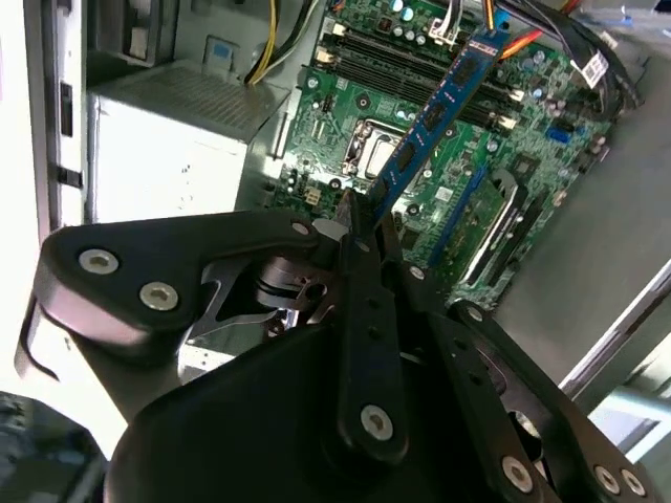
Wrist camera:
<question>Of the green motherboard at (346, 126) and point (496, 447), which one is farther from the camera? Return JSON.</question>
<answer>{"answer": "green motherboard at (346, 126)"}</answer>
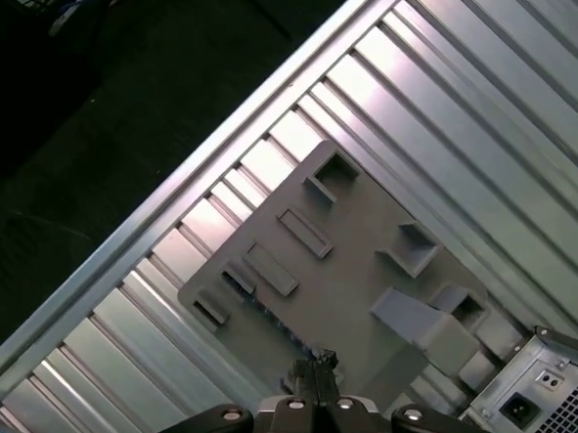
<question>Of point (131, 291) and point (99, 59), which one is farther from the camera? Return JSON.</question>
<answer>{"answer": "point (99, 59)"}</answer>
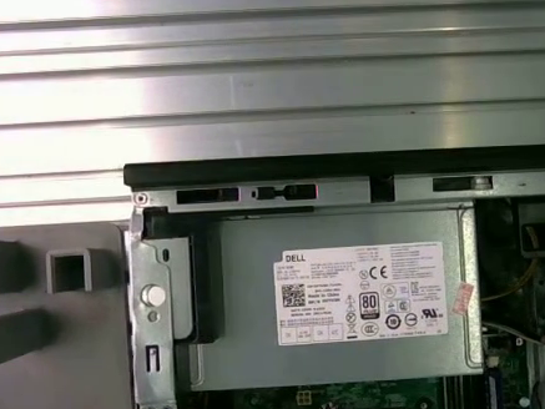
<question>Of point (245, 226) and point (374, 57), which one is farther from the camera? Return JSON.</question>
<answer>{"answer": "point (374, 57)"}</answer>
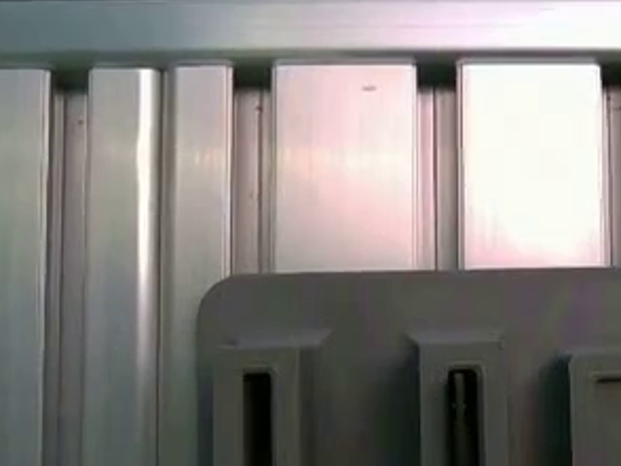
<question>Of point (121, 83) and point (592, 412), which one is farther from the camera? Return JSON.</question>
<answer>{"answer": "point (121, 83)"}</answer>
